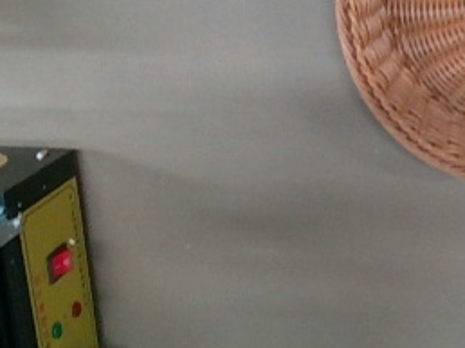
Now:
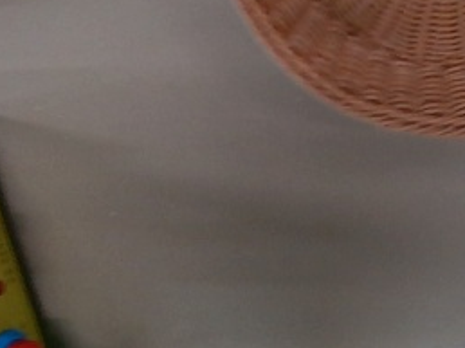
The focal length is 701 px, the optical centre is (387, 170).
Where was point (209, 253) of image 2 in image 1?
[274, 288]
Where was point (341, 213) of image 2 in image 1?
[401, 256]
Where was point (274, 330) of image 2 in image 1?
out of view
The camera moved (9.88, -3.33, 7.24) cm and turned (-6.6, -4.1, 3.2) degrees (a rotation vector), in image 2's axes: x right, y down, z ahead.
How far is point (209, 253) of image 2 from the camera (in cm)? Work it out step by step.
In image 1: (274, 288)
Lens distortion: small
Without the rotation = (274, 288) rotated by (6.6, 4.1, -3.2) degrees = (330, 210)
Shift in x = 330 - 209 = 121 px
Pixels from centre = 330 - 387 = -57 px
Depth = (focal length * move right - pixels from centre * move ahead) / shift = (701 * 9.88 - (-57) * 7.24) / 121 = (6925.88 - (-412.68)) / 121 = 7338.56 / 121 = 60.6 cm
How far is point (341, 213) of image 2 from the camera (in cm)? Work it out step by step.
In image 1: (401, 256)
Lens distortion: small
Without the rotation = (401, 256) rotated by (6.6, 4.1, -3.2) degrees = (454, 173)
Shift in x = 454 - 341 = 113 px
Pixels from centre = 454 - 387 = 67 px
Depth = (focal length * move right - pixels from centre * move ahead) / shift = (701 * 9.88 - 67 * 7.24) / 113 = (6925.88 - 485.08) / 113 = 6440.8 / 113 = 57.0 cm
